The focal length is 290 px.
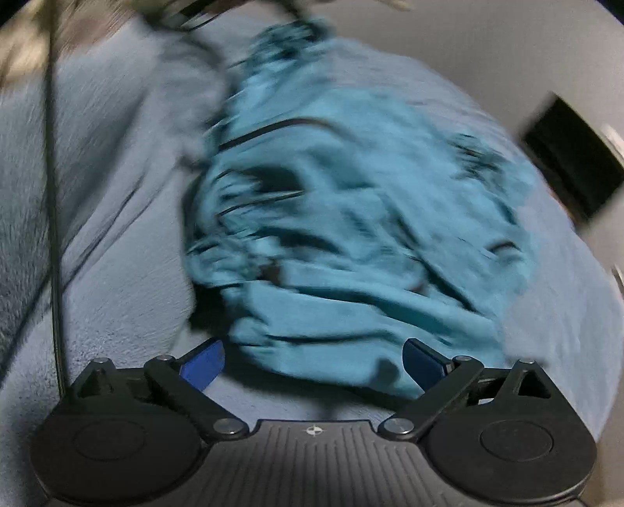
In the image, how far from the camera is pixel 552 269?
597mm

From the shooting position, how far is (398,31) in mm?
1710

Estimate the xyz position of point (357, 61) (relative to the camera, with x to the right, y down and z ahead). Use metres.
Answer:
(0.191, -0.803, 0.923)

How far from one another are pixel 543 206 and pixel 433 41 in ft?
6.48

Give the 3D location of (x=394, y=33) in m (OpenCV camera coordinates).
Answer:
(0.697, -1.892, 1.730)

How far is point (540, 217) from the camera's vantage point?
0.74 m

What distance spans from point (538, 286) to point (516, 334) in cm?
22.1

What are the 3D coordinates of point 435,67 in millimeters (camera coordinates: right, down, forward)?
(1155, -1806, 2004)

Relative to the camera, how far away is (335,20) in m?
1.60

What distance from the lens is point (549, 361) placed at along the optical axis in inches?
16.23

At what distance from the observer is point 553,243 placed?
677mm

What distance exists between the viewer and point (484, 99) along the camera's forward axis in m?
1.76

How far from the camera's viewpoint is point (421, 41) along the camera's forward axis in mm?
1788

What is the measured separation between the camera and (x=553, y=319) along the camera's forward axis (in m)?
0.49
